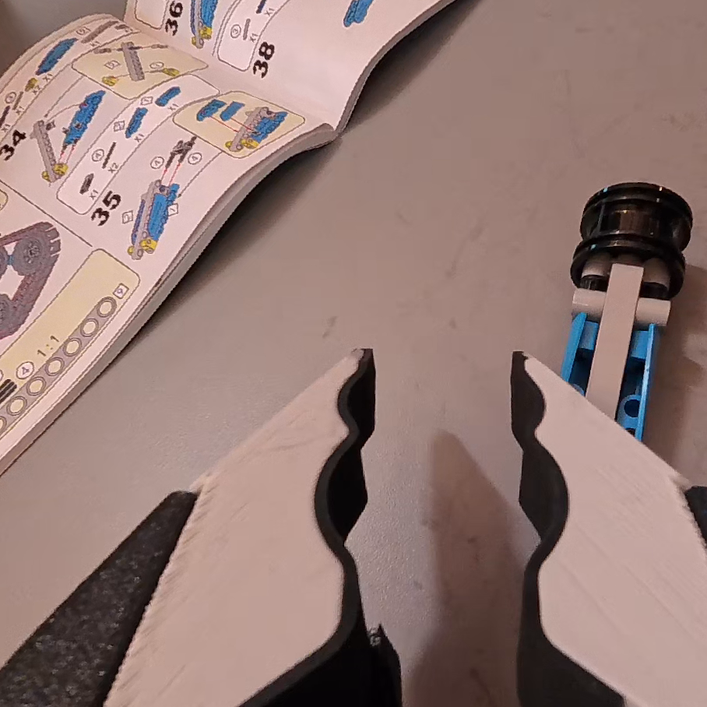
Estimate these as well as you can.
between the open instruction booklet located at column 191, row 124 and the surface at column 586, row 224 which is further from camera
The open instruction booklet located at column 191, row 124, I'd say.
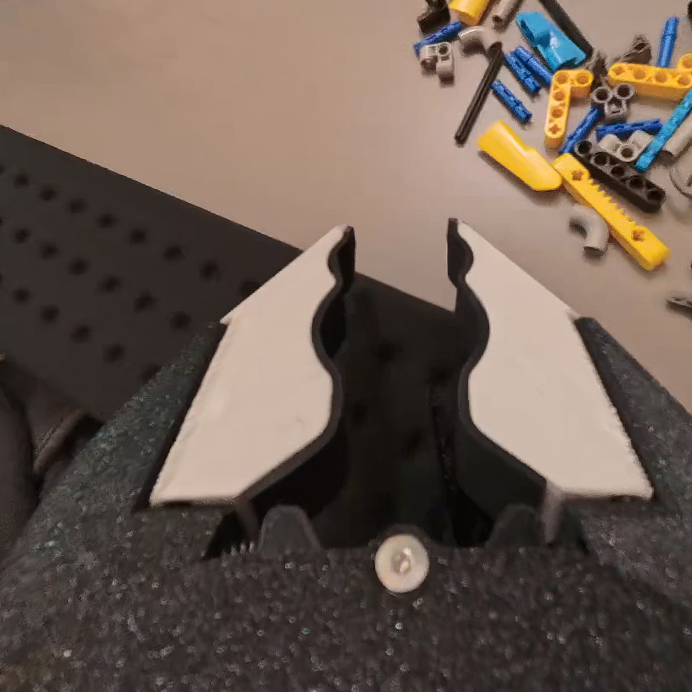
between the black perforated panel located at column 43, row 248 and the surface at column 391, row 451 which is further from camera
The black perforated panel located at column 43, row 248, I'd say.
